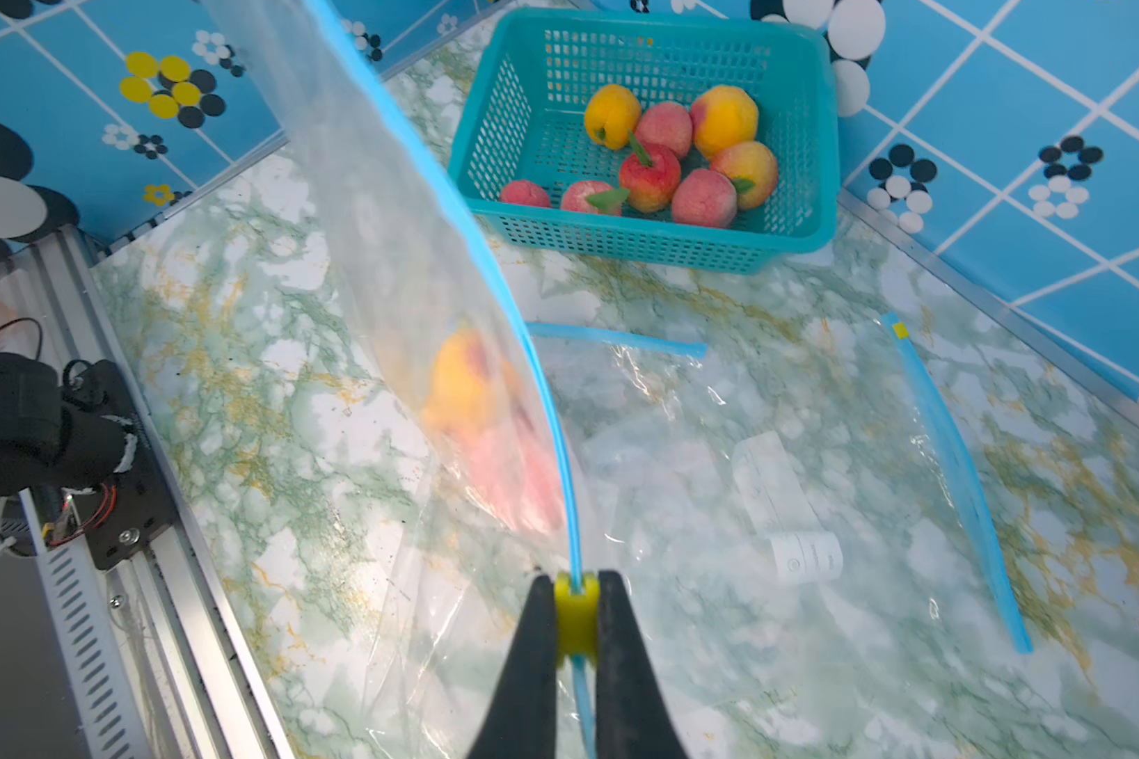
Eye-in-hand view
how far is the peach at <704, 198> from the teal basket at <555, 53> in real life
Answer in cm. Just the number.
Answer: 25
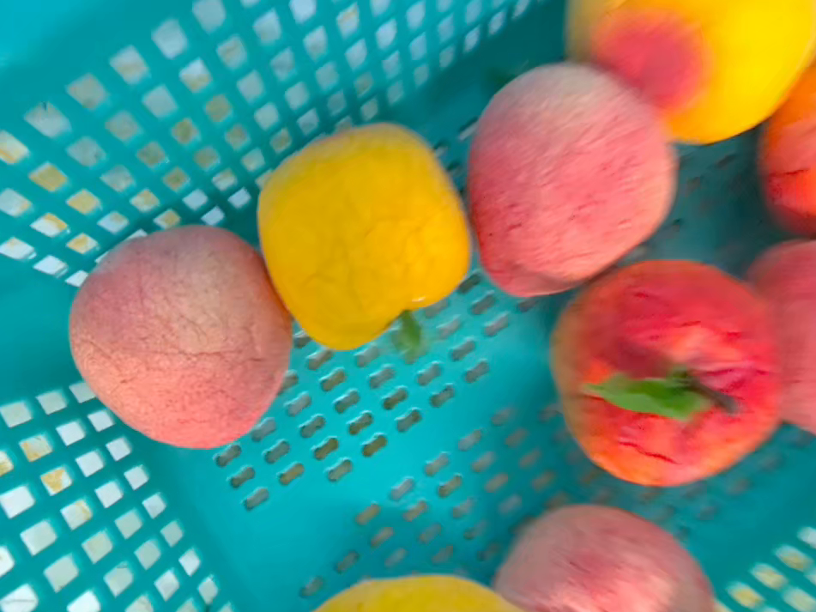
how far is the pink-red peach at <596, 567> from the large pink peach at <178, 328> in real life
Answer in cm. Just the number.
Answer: 13
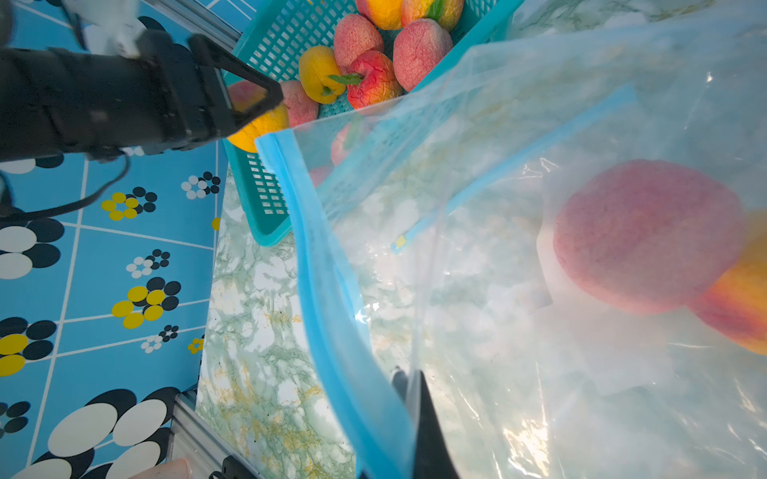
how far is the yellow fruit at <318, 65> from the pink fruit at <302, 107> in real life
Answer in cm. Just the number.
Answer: 6
